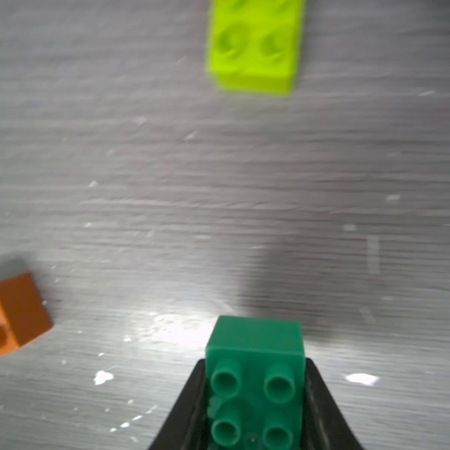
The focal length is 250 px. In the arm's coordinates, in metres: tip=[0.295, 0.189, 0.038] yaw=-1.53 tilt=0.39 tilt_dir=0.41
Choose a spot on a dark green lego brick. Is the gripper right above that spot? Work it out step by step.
Dark green lego brick: pixel (255, 339)
Spot straight below the gripper: (258, 370)
Offset right in the image ~ 0.001 m
Offset up in the image ~ 0.020 m
Image right, in the arm's axes = (cos(yaw), sin(yaw)) = (cos(-1.53), sin(-1.53)) = (0.041, -0.999)
Image up, in the arm's axes = (-sin(yaw), cos(yaw)) = (0.999, 0.041)
Move = offset right * image right + offset up * image up = 0.001 * (0.041, -0.999) + 0.020 * (0.999, 0.041) = (0.020, 0.000) m
Goal = tip + move = (0.295, 0.189) + (0.020, 0.000) = (0.315, 0.189) m
Length of the move = sqrt(0.020**2 + 0.000**2) = 0.02000 m
Lined up (within 0.02 m)? 0.02000 >= 0.02, so no
